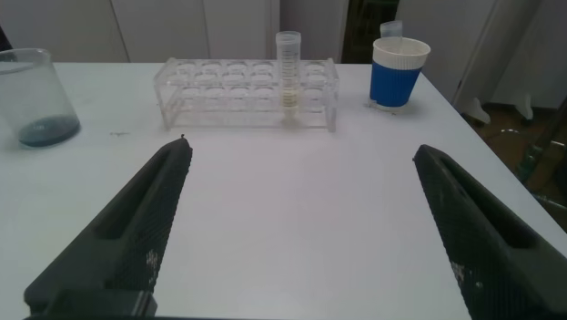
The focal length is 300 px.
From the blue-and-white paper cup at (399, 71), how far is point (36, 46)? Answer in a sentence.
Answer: distance from the blue-and-white paper cup at (399, 71) to point (36, 46) is roughly 144.9 cm
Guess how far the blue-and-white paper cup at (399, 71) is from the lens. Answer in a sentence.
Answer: From the viewpoint of this photo, the blue-and-white paper cup at (399, 71) is 41.5 cm away.
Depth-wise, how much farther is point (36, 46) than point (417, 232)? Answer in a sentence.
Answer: The distance from the camera to point (36, 46) exceeds that to point (417, 232) by 90.8 cm.
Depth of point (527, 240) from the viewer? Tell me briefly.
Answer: Looking through the camera, point (527, 240) is about 7.8 cm away.
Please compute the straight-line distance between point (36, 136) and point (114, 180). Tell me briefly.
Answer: The distance separating point (36, 136) and point (114, 180) is roughly 13.8 cm.
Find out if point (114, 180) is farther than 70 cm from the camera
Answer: No.
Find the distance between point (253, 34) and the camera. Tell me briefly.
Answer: The depth at point (253, 34) is 110.1 cm.
